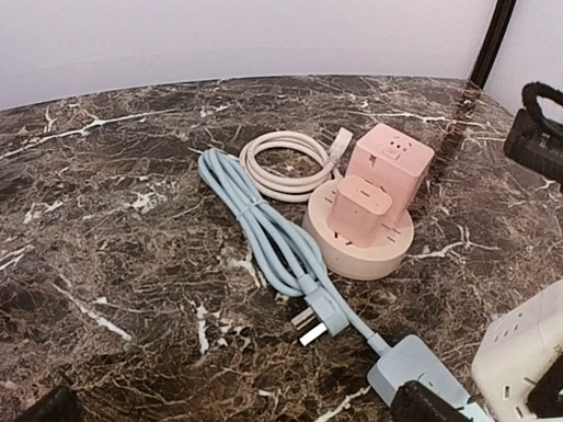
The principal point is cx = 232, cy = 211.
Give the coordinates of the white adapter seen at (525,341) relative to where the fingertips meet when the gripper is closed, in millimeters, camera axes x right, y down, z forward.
(130, 5, 35)
